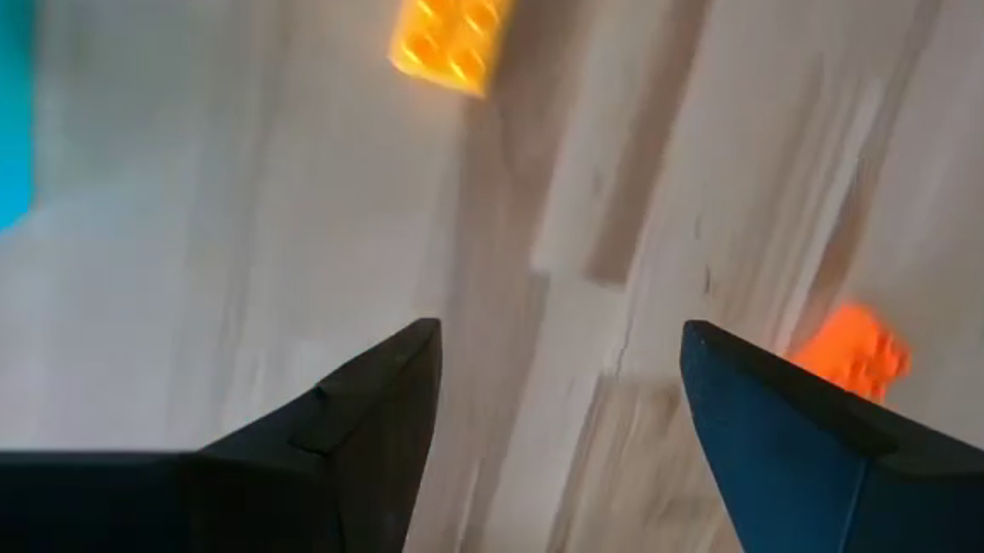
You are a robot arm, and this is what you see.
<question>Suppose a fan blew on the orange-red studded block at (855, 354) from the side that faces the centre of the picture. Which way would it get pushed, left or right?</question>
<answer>right</answer>
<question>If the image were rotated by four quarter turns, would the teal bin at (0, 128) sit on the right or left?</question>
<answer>left</answer>
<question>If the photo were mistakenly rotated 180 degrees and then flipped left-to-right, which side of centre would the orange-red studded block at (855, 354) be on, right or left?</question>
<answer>right</answer>
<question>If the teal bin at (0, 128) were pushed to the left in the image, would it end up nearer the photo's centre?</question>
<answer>no</answer>
